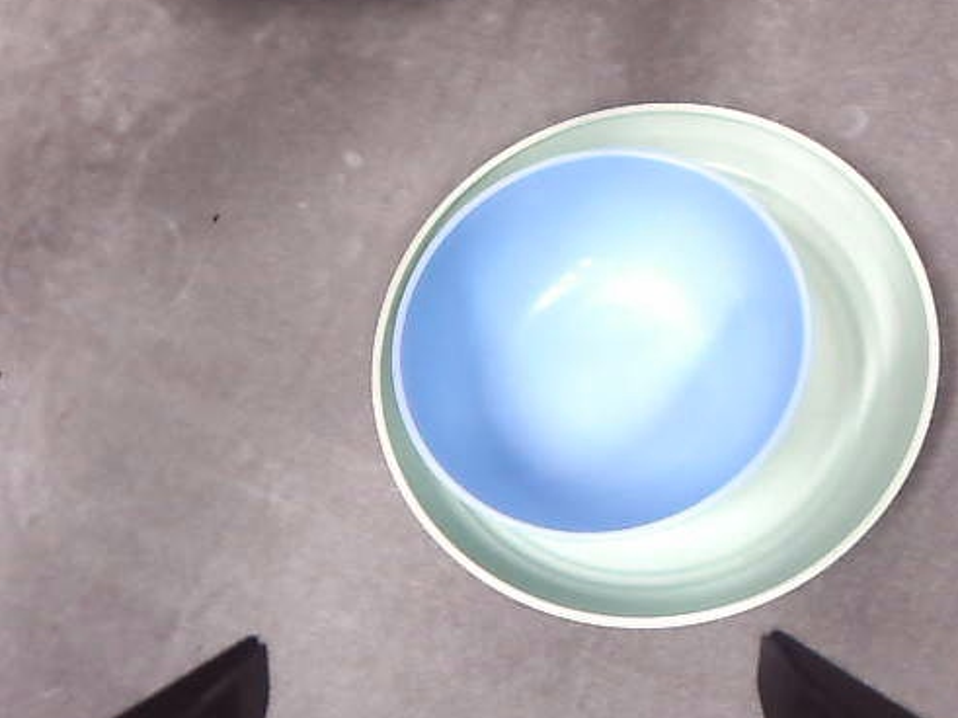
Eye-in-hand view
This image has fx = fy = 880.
Tool tip moves 300 mm along its heading. Still short of the bowl at pixel column 599, row 336 afterwards? Answer yes or no.
No.
Sideways move to line up with the bowl at pixel column 599, row 336, please. Reply in plain English.
Something like 34 mm to the right.
